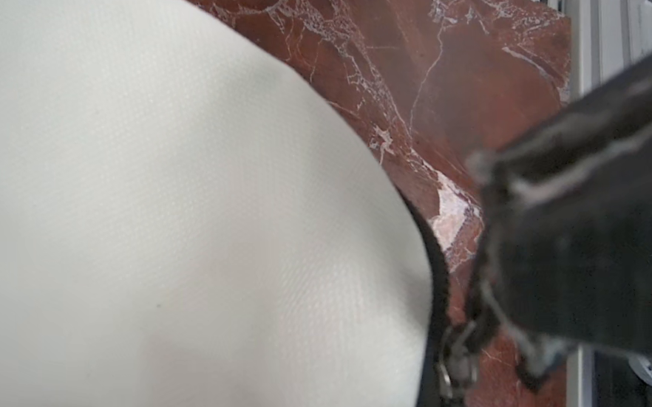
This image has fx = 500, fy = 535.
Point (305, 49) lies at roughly 31.0 centimeters from the camera.
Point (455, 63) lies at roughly 35.4 centimeters from the camera.
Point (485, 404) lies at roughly 27.0 centimeters from the camera.
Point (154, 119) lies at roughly 10.8 centimeters from the camera.
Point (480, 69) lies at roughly 36.0 centimeters from the camera.
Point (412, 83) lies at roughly 33.3 centimeters from the camera.
